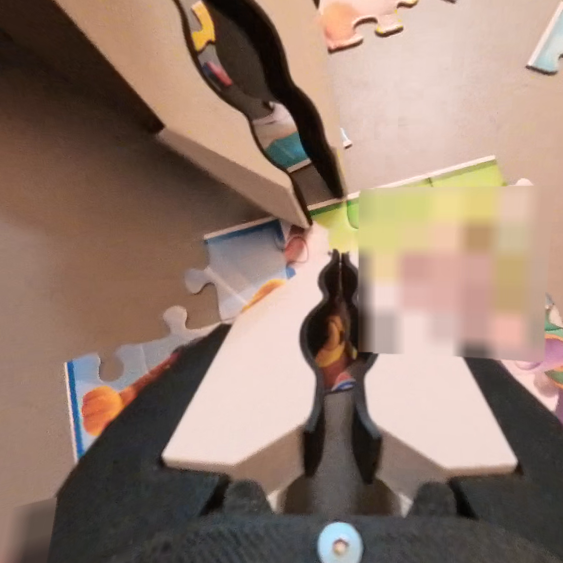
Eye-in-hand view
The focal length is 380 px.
The z-distance from the camera to the surface at x=186, y=85 is 0.116 metres.
Between the surface at x=310, y=327 and the surface at x=486, y=455, the distance is 0.050 metres.
In the real scene, the surface at x=274, y=267 and the surface at x=41, y=45 are separated by 0.096 metres, point to point.
The surface at x=310, y=327 is at a depth of 0.098 metres.
The surface at x=309, y=395 lies at a distance from the surface at x=186, y=85 of about 0.095 metres.
In this image, the depth of the surface at x=309, y=395 is roughly 0.076 metres.
